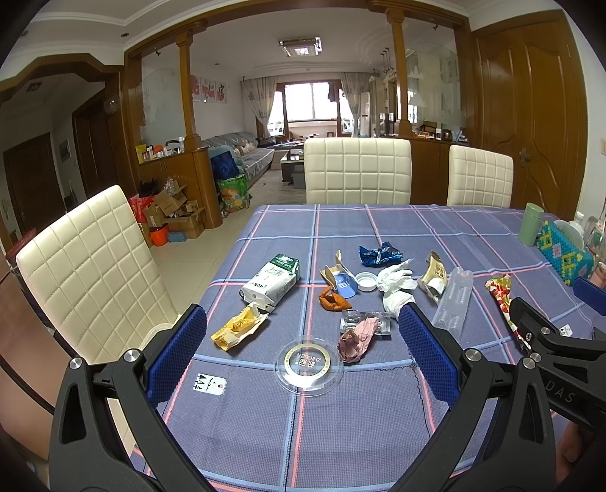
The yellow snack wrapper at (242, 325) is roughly 3 cm across.
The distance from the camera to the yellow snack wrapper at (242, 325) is 32 cm.
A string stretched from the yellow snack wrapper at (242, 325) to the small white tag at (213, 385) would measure 10 cm.
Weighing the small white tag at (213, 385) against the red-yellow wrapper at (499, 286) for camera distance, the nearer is the small white tag.
